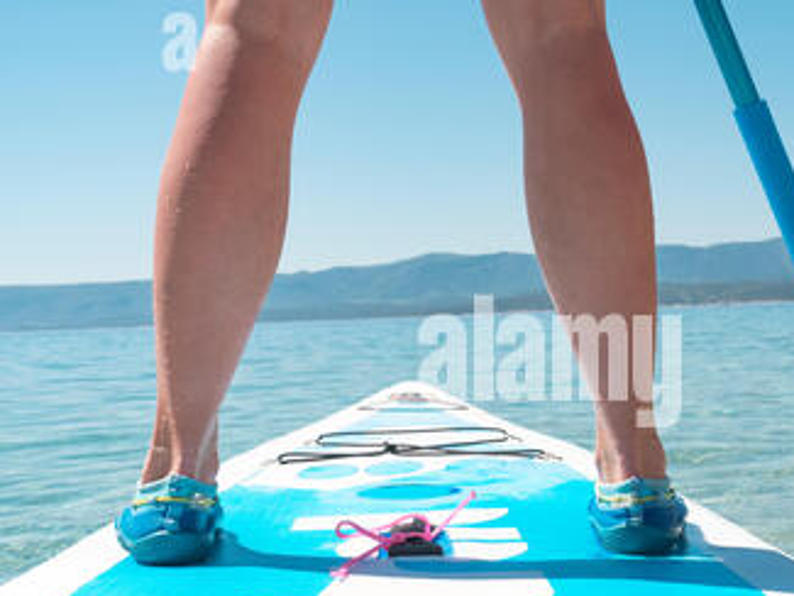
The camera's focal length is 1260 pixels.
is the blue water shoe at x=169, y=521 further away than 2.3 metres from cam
No
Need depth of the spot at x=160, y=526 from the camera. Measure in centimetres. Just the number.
135.1
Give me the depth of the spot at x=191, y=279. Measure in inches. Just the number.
52.1
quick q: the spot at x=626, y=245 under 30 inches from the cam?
No
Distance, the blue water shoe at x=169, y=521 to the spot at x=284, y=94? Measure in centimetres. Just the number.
48.2
